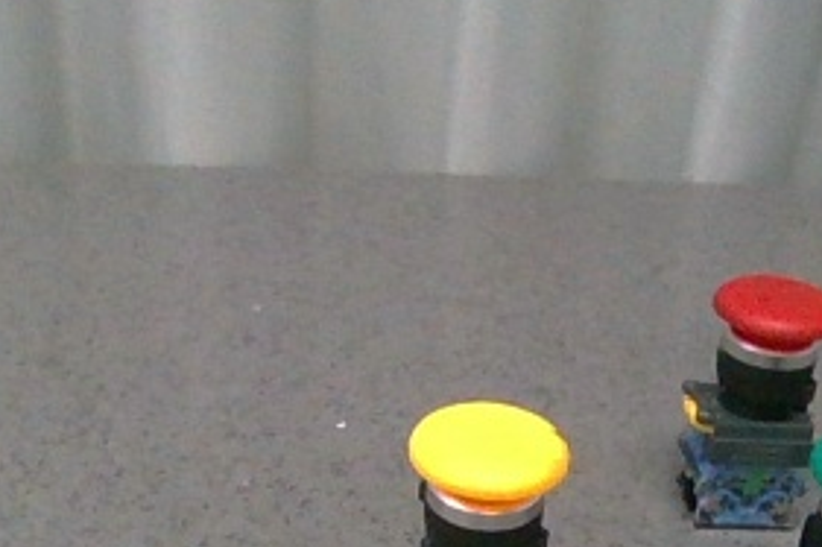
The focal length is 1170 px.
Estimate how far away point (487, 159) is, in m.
0.670
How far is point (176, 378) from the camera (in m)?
0.455
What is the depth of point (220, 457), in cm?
40.6
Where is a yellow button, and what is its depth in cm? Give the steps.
Location: (481, 451)
Endpoints: (411, 453), (568, 453)
Size in pixels = 568 − 411 = 157 px
True size ≈ 3.7 cm
Depth = focal length × true size / size in pixels = 1170 × 3.7 / 157 = 27.6 cm
